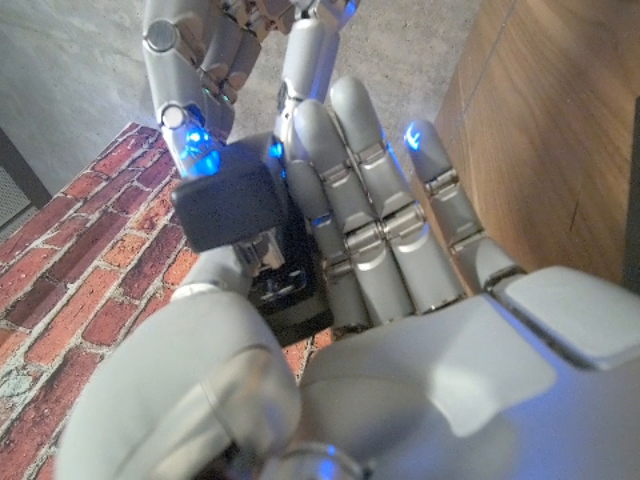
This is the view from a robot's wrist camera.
The camera is separated from the spot at pixel 443,126 by 51.2 cm.
The spot at pixel 7,20 has a depth from the camera of 88.2 cm.
The distance from the spot at pixel 7,20 to the spot at pixel 16,186 is 75.9 cm.
Of the spot at pixel 574,144 and the spot at pixel 544,92, the one sitting further away is the spot at pixel 544,92.
From the viewpoint of this photo, the spot at pixel 16,186 is 138.6 cm away.
Depth-wise, of the spot at pixel 408,94 and the spot at pixel 563,76, the nearer is the spot at pixel 563,76.
Going straight from the spot at pixel 544,92 to the spot at pixel 443,126 covers 28.5 cm.
